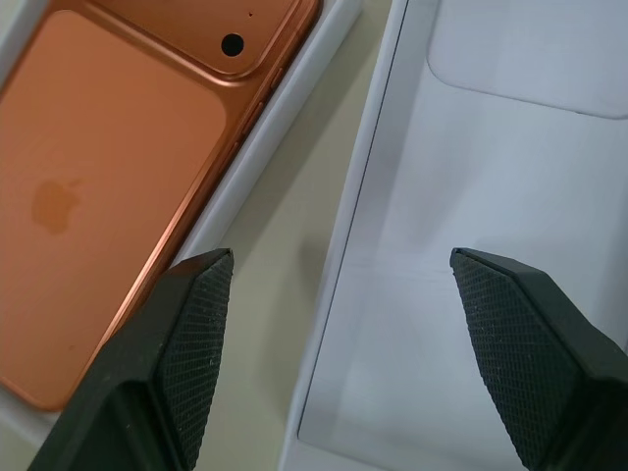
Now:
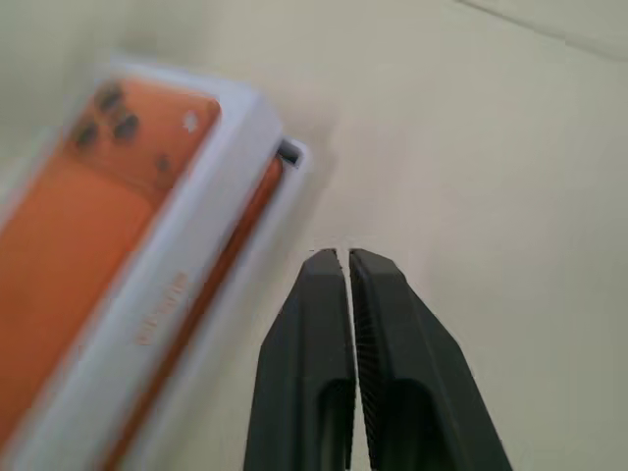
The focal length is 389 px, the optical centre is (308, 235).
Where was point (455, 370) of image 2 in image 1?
on the gripper
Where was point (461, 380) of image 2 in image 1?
on the gripper
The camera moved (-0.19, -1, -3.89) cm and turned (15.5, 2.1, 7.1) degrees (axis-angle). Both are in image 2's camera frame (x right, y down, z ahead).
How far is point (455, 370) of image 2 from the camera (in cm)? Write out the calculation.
Same point in image 1: it moves with the camera, so can't triangulate
Depth by eye ≈ 6.2 cm
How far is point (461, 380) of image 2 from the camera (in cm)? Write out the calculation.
Same point in image 1: it moves with the camera, so can't triangulate
Depth by eye ≈ 6.0 cm
